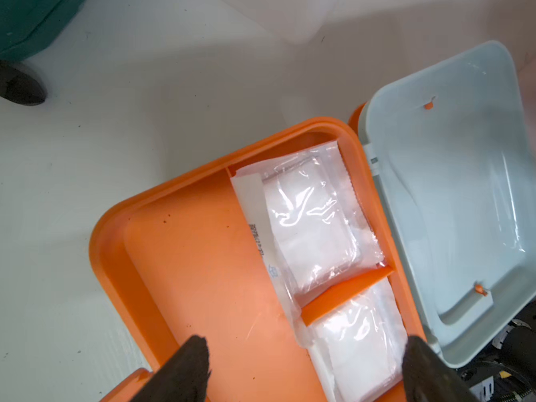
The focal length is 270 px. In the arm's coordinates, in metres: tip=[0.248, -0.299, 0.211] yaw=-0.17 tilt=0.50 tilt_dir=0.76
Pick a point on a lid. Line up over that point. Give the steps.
Lid: at (436, 200)
Going straight down, the gripper lands at: (274, 286)
Error right in the image ≈ 0.146 m
Error up in the image ≈ 0.038 m
Image right, in the arm's axes = (cos(yaw), sin(yaw)) = (cos(-0.17), sin(-0.17)) = (0.986, -0.169)
Image up, in the arm's axes = (-sin(yaw), cos(yaw)) = (0.169, 0.986)
Move = error right · image right + error up · image up = 0.146 · (0.986, -0.169) + 0.038 · (0.169, 0.986) = (0.150, 0.013) m
New position = tip + move = (0.248, -0.299) + (0.150, 0.013) = (0.398, -0.286) m
Distance to move = √(0.150² + 0.013²) = 0.151 m
Lined up to begin with (within 0.02 m)? 0.151 ≥ 0.02, so no
